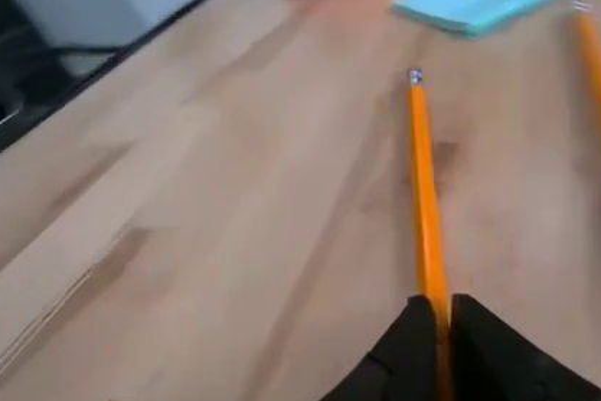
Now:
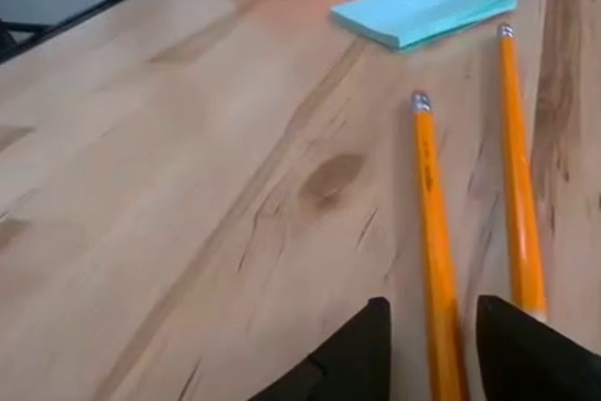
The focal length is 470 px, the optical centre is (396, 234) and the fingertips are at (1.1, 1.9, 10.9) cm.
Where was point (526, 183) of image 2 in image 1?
out of view
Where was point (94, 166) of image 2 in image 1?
[198, 172]
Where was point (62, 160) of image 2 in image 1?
[169, 169]
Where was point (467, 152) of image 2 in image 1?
[561, 134]
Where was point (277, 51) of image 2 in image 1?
[344, 50]
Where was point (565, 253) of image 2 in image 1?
out of view
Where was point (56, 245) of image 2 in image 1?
[182, 248]
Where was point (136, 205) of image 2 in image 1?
[246, 206]
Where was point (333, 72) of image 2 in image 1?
[407, 65]
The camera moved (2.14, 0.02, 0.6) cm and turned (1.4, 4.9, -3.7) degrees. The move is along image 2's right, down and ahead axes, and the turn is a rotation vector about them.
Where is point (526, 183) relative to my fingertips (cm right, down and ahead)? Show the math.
Match in image 1: out of view, so can't triangulate
Estimated depth ≈ 14.2 cm
Right of the camera = (x − centre x) × depth ÷ focal length = (526 − 396) × 14.2 ÷ 470 = 3.9 cm
Down from the camera = (y − centre y) × depth ÷ focal length = (183 − 234) × 14.2 ÷ 470 = -1.5 cm
From the fingertips = (right, down, depth) − fingertips = (3.9, -1.5, 14.2) − (1.1, 1.9, 10.9) = (2.8, -3.4, 3.3) cm
Between the fingers? no
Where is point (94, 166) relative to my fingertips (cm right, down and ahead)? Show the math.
Match in image 1: (198, 172)
Lens distortion: small
With the camera's turn undone = (198, 172) rotated by (-1.4, -4.9, 3.7) degrees = (154, 167)
Disparity in x = 154 − 94 = 60 px
Pixels from centre = 154 − 396 = -242 px
Depth = (focal length × move right − pixels from centre × move ahead) ÷ disparity = (470 × 2.14 − (-242) × 0.6) ÷ 60 = (1005.8 − (-145.2)) ÷ 60 = 1151 ÷ 60 = 19.2 cm
Right of the camera ≈ -12.5 cm
Down from the camera ≈ -2.8 cm
From the fingertips = (right, down, depth) − fingertips = (-12.5, -2.8, 19.2) − (1.1, 1.9, 10.9) = (-13.6, -4.7, 8.3) cm
Between the fingers? no
